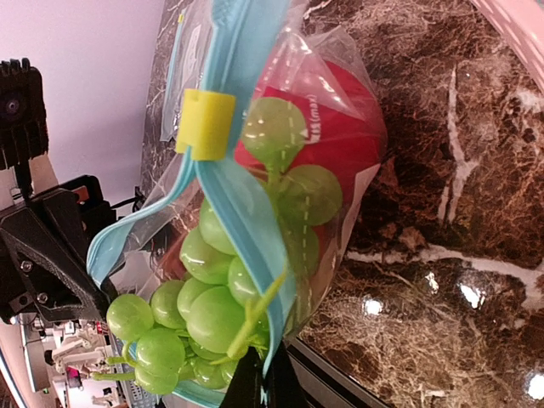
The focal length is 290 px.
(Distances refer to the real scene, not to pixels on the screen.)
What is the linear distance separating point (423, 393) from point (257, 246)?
0.431ft

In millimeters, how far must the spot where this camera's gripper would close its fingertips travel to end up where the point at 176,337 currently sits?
32

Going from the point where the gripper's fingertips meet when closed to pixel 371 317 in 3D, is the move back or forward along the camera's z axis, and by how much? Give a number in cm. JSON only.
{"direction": "forward", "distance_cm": 5.2}

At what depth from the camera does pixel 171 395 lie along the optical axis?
50.3cm

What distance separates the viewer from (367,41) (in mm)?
141

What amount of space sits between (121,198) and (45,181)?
52.1 cm

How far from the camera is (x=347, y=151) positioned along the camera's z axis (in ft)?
0.34

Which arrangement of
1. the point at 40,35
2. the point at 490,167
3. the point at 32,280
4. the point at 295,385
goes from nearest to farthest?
the point at 295,385 → the point at 490,167 → the point at 32,280 → the point at 40,35

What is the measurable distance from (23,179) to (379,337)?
0.720ft

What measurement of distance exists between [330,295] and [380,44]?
15.0cm

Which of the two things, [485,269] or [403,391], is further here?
[403,391]

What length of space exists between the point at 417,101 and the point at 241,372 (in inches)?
5.32

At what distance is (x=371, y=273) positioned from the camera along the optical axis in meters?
0.15

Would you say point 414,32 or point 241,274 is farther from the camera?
point 414,32

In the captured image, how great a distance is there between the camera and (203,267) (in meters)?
0.08

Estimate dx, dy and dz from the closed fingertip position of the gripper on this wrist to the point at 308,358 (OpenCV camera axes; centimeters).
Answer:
(3.1, 5.7, 9.3)

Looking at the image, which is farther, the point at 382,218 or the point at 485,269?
the point at 382,218

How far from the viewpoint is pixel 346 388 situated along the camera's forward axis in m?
0.16

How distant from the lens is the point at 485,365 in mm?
90

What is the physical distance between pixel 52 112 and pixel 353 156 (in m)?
0.66

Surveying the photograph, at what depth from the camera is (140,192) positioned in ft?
1.99

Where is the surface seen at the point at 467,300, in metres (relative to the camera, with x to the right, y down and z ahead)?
(0.090, 0.042, 0.102)

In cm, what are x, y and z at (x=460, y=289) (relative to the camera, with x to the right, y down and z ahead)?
(8.7, 3.8, 10.6)

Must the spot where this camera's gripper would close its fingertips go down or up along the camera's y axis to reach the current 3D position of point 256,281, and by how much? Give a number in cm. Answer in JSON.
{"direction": "up", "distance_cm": 3.4}

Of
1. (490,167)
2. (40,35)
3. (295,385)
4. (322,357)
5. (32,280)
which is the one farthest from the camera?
(40,35)

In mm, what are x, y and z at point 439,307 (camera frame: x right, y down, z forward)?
(82, 48, 113)

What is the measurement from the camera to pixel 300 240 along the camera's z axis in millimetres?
90
